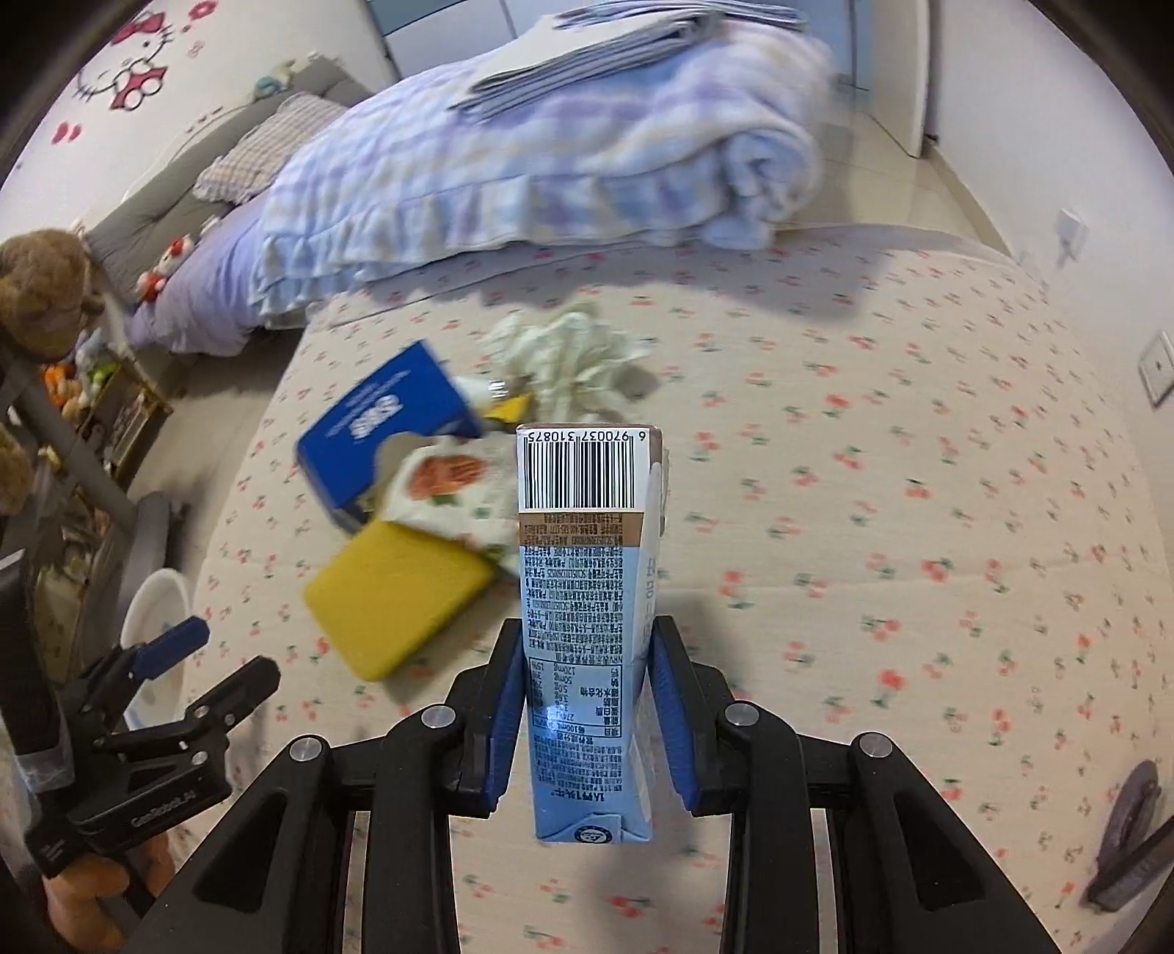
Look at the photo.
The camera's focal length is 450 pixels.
0.042 meters of clearance, enough for the light blue milk carton at pixel 582,624? Answer in JSON. -> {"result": true}
between the folded checked quilt at pixel 549,162 and the cherry-print cloth at pixel 917,514 which is further from camera
Answer in JSON. -> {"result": "folded checked quilt"}
